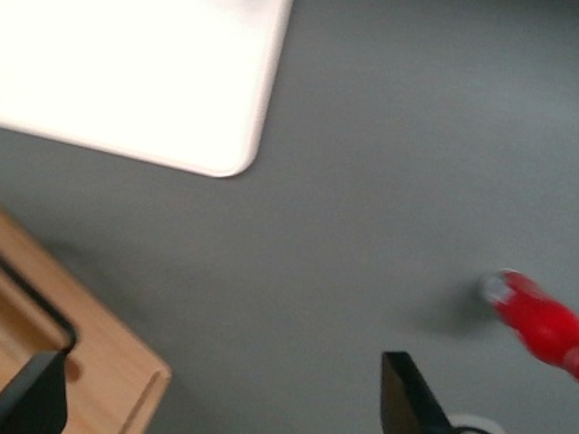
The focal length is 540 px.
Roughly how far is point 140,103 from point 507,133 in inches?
15.13

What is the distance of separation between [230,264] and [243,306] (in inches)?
1.96

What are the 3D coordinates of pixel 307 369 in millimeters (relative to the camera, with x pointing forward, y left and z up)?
(620, -19, -170)

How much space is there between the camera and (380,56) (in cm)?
54.8

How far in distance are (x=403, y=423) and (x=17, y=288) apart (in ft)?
1.488

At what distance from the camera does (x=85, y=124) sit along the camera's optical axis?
56.1cm

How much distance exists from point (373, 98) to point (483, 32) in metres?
0.127

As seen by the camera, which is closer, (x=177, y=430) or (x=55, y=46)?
(x=55, y=46)

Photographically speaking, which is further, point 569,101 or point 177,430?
point 177,430

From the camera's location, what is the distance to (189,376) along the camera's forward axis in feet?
2.046

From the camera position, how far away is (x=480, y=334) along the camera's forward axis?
0.612 meters

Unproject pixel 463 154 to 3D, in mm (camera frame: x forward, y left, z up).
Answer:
(570, -180, 66)

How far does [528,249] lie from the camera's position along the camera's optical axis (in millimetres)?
591

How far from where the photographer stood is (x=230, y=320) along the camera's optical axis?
609 millimetres

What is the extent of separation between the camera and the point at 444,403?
630mm

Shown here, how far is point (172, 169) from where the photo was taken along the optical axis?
573mm

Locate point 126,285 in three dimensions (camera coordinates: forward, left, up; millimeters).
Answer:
(601, 185, -77)

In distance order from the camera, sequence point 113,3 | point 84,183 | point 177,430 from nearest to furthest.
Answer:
point 113,3 → point 84,183 → point 177,430

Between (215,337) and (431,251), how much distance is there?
0.256m

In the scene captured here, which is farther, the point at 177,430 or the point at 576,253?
the point at 177,430

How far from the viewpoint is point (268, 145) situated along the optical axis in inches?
22.36

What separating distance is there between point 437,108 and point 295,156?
0.155 metres

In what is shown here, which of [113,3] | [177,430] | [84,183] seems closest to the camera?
[113,3]
